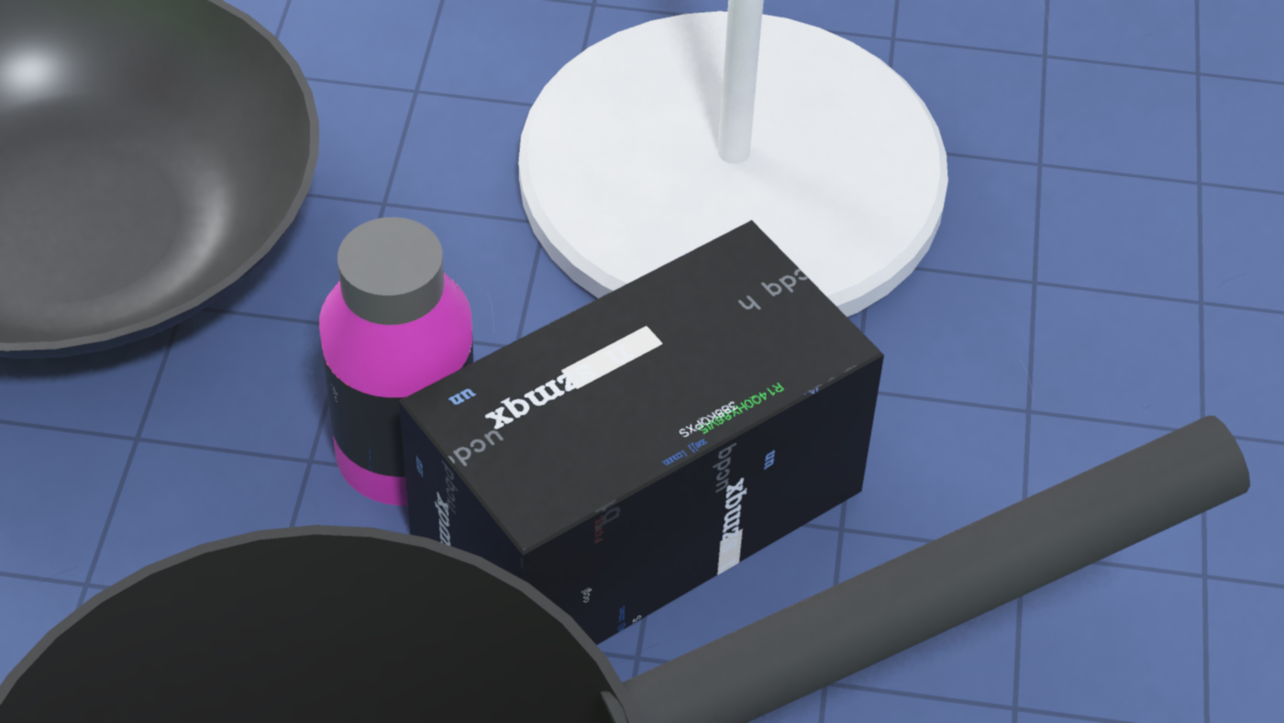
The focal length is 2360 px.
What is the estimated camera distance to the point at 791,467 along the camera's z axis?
699mm

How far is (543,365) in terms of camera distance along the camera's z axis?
68.0cm

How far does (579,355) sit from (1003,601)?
15.3cm

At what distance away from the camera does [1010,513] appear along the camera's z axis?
59.7cm

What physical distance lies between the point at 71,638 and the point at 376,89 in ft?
1.011

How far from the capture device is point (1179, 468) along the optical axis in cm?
59.6

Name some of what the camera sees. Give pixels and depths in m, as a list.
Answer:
- bottle (387, 345): 0.679 m

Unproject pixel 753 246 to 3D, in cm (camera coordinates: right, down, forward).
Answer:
(3.4, -3.5, 71.1)

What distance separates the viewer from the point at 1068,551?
1.943 feet

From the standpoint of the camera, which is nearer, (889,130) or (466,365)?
(466,365)

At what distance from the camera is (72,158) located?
816mm

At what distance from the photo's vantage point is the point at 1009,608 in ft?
2.341

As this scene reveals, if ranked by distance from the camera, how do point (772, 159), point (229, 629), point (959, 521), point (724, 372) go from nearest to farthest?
point (229, 629) < point (724, 372) < point (959, 521) < point (772, 159)

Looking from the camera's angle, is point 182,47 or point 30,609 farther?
point 182,47

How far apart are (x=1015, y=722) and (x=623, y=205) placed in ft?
0.730

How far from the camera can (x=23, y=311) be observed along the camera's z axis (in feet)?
2.533

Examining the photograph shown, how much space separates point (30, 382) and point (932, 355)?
0.292 meters

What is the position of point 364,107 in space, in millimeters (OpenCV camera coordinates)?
(-99, -90, 841)
